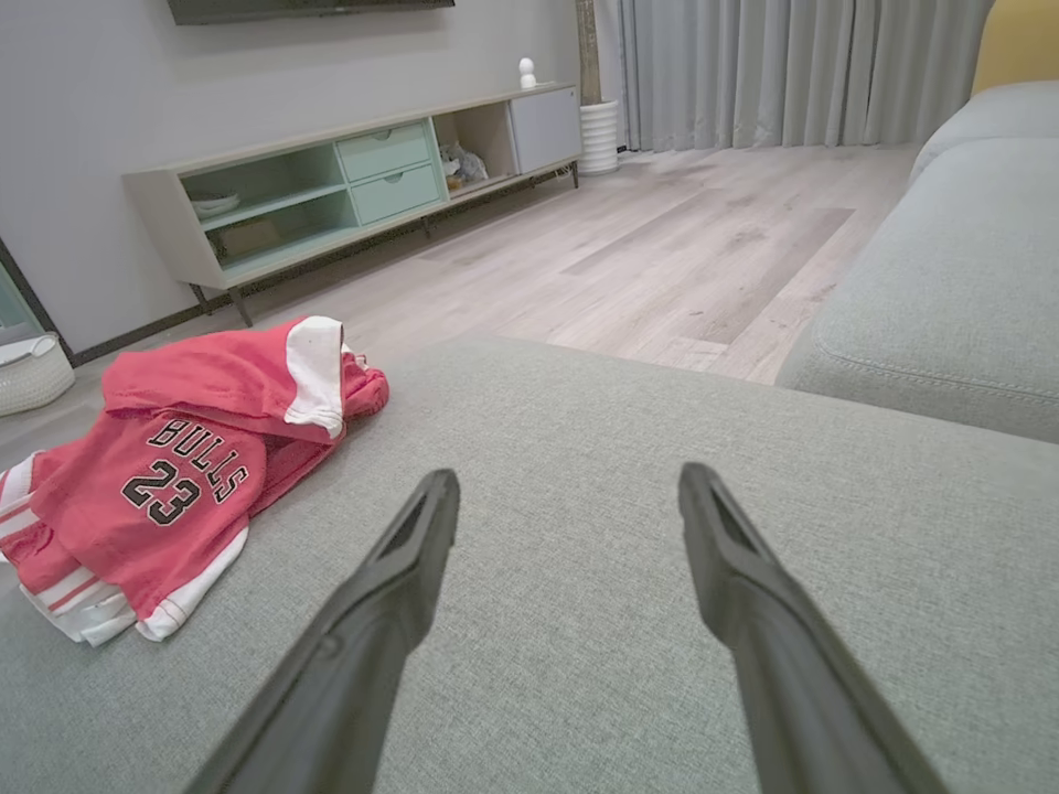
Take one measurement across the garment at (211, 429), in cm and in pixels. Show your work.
True span ≈ 24.5 cm
Edges: (36, 605), (323, 318)
Apparent span = √((323 − 36)² + (605 − 318)²) = 406 px
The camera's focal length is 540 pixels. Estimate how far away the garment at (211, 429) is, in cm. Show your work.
Distance from the camera = focal length × true span ÷ apparent span = 540 × 24.5 ÷ 406 = 32.6 cm
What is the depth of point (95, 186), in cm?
167.0
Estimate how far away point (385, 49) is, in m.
2.282
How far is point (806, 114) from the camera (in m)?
3.138
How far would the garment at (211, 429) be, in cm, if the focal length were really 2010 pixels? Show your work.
Distance from the camera = focal length × true span ÷ apparent span = 2010 × 24.5 ÷ 406 = 121.3 cm
